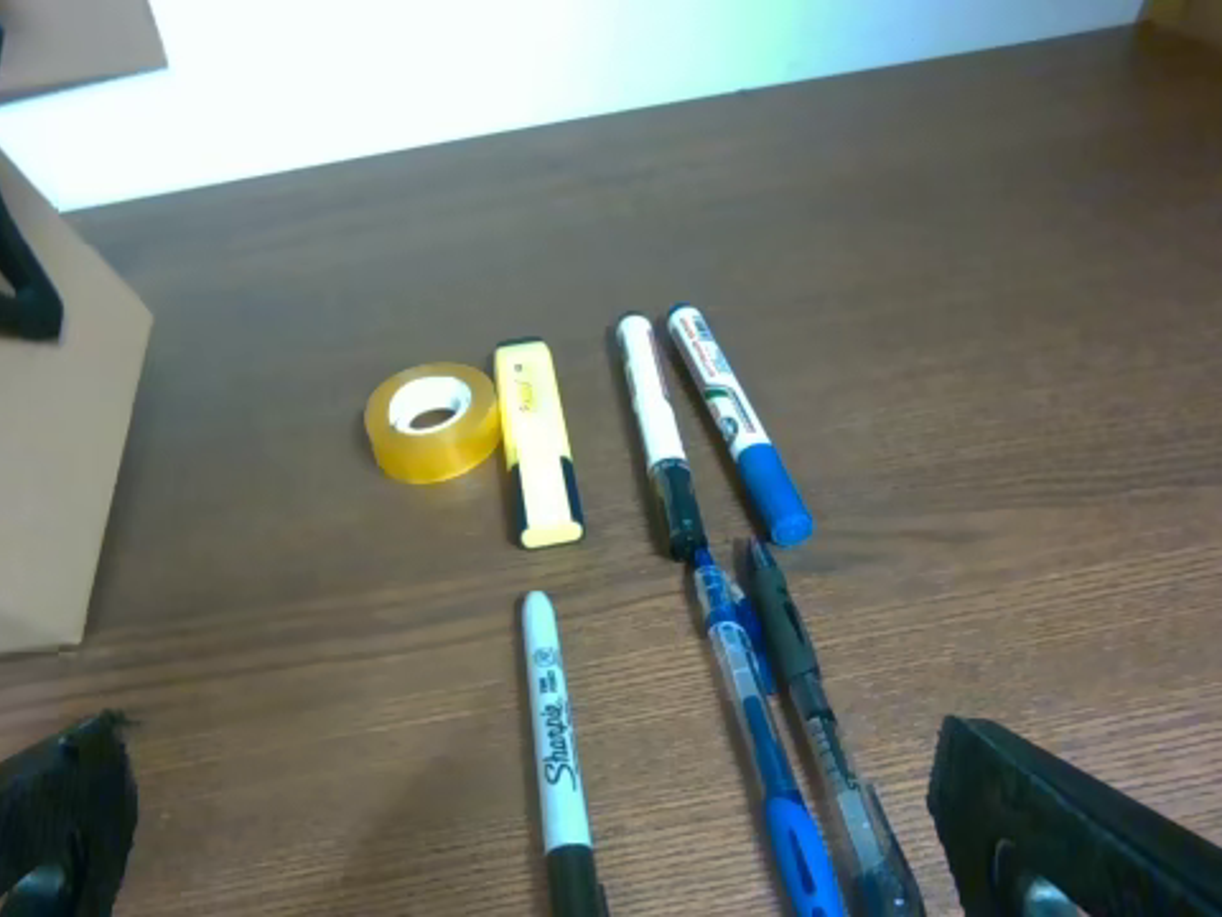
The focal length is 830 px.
[INFO] the Sharpie pen seen at column 645, row 380 / the blue pen seen at column 765, row 475 distance: 7.1 cm.
[INFO] width across the tape roll: 5.5 cm.
[INFO] camera depth of the Sharpie pen seen at column 645, row 380: 34.3 cm.
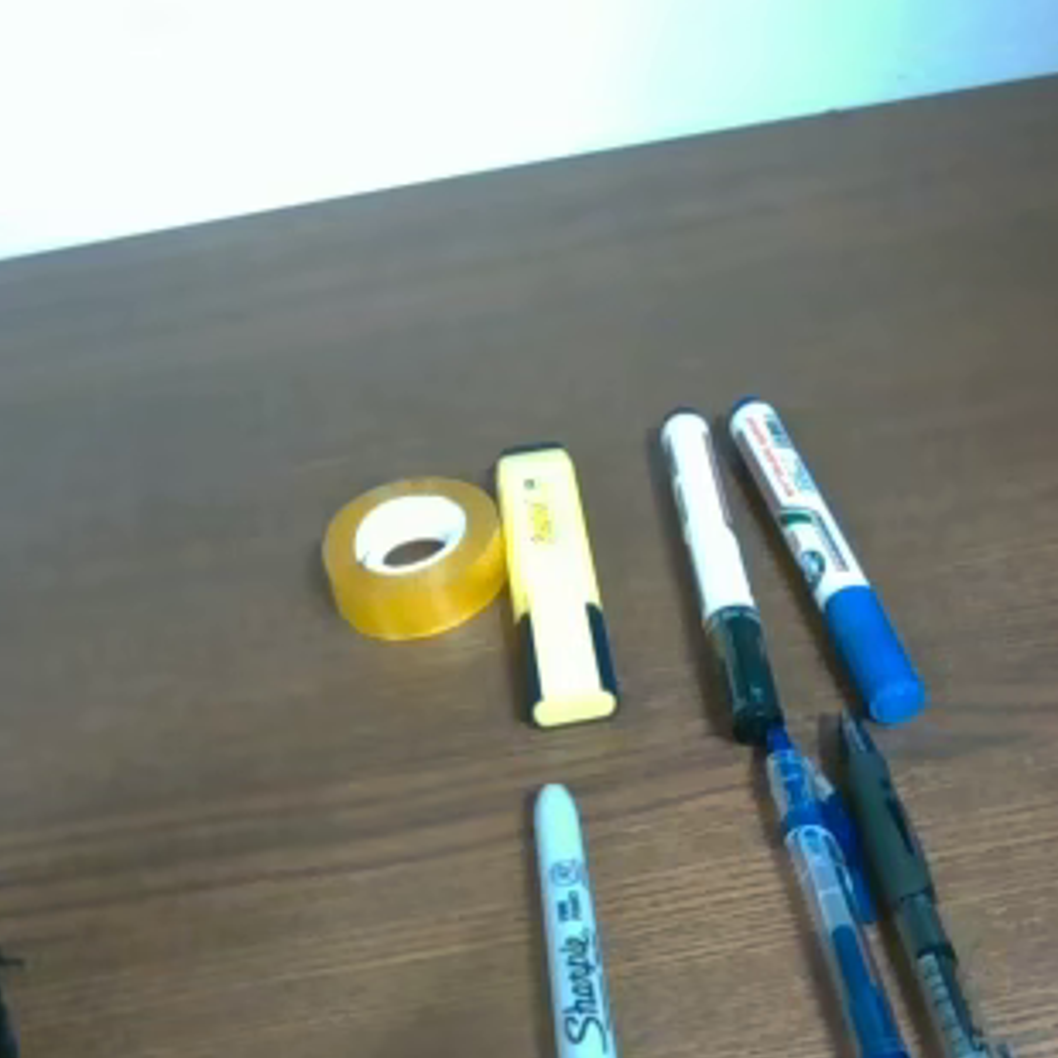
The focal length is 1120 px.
[INFO] the dark pen seen at column 885, row 823 / the tape roll seen at column 412, row 535 distance: 16.8 cm.
[INFO] camera depth of the dark pen: 25.8 cm.
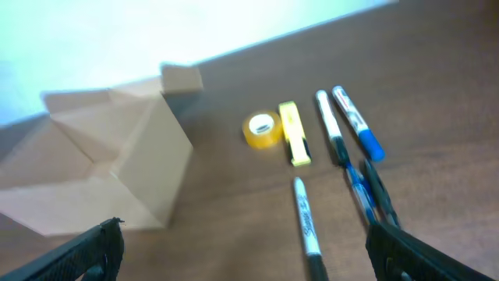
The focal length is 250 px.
[INFO] the tape roll seen at column 262, row 125 / the dark pen seen at column 380, row 193 distance: 17.2 cm.
[INFO] camera depth of the dark pen seen at column 380, row 193: 24.4 cm.
